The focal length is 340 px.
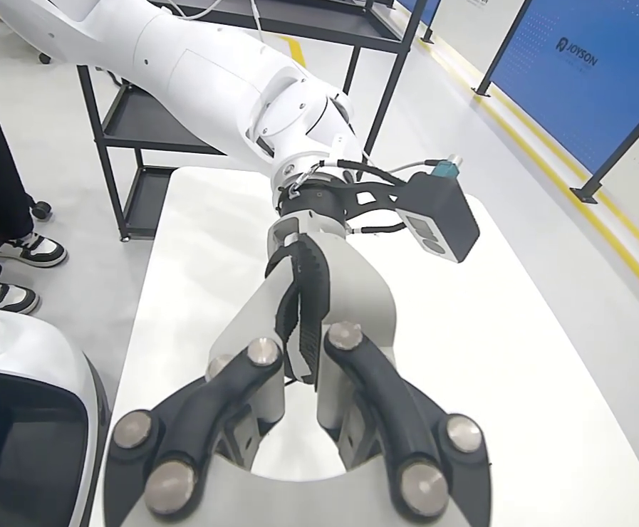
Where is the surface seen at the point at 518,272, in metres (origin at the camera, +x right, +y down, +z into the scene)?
(0.309, 0.013, 0.537)

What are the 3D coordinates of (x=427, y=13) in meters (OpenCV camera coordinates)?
(0.677, -1.543, 1.960)

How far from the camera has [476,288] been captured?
50.8cm

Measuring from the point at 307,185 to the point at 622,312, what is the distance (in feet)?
4.363

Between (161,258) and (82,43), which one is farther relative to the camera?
(161,258)

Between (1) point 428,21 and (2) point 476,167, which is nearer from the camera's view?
(2) point 476,167

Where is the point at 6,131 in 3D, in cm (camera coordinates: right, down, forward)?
(-97.7, -40.4, 100.4)

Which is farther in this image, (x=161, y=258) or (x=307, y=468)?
(x=161, y=258)

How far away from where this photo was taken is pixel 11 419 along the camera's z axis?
1.707 feet

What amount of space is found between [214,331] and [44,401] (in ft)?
1.134

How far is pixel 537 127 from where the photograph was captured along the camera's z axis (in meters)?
1.599

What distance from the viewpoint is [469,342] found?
459mm

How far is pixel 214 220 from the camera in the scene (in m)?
0.477

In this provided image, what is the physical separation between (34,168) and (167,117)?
467mm

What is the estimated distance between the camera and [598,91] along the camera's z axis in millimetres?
1325

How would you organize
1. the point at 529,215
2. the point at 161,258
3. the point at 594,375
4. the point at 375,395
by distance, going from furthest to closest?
1. the point at 529,215
2. the point at 594,375
3. the point at 161,258
4. the point at 375,395

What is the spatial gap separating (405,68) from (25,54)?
5.878 ft

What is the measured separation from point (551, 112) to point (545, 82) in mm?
144

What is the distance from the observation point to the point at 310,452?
35.3 cm

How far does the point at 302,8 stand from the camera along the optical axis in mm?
759

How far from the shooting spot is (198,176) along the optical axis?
20.30 inches

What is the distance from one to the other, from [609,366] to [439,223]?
3.749 ft

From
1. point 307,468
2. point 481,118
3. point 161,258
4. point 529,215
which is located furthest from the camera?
point 481,118
